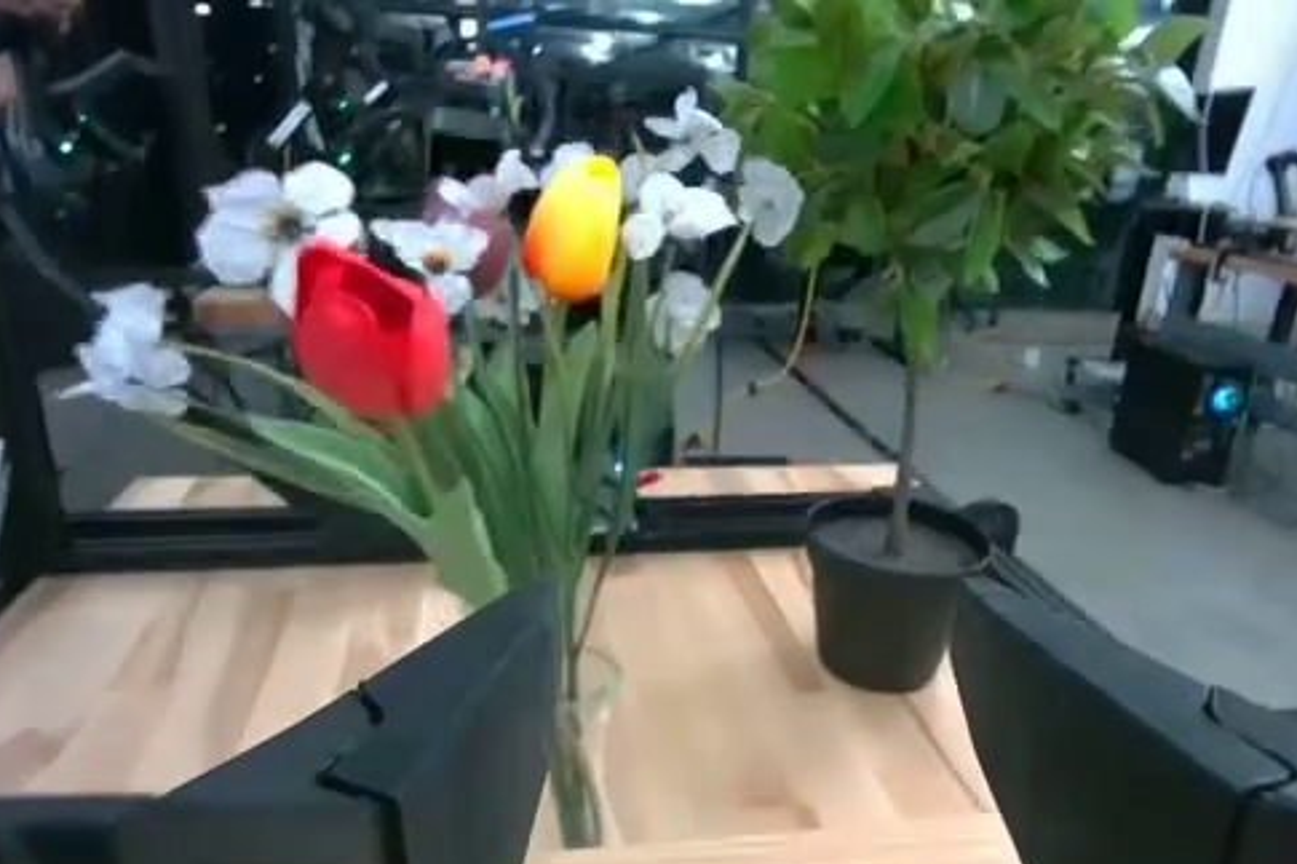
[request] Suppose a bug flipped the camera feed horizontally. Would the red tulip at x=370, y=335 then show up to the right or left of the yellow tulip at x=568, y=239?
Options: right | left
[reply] right
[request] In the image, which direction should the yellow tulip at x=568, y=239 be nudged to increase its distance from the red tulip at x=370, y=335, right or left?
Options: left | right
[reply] right
